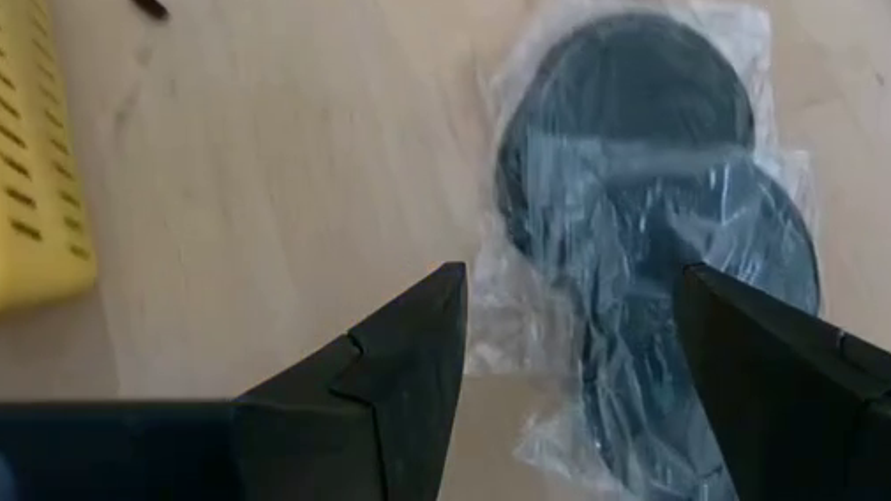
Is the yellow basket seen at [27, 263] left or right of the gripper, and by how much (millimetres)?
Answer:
113 millimetres to the left
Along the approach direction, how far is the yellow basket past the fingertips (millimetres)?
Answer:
10 millimetres
